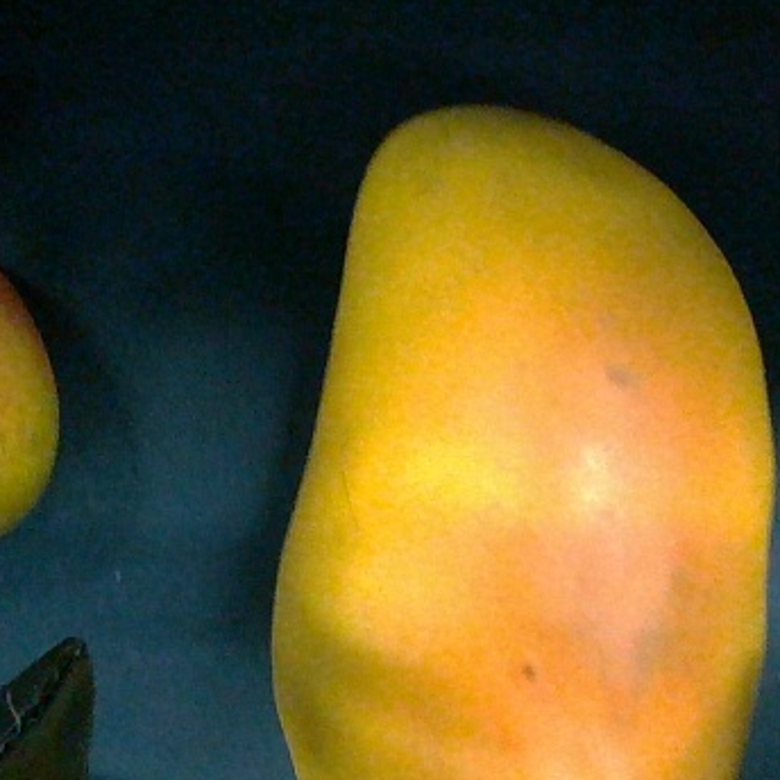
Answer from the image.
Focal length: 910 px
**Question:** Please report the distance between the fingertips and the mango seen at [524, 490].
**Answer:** around 2.2 cm

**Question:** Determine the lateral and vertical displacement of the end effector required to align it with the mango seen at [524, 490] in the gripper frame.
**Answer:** 0.7 cm right / 2.0 cm up

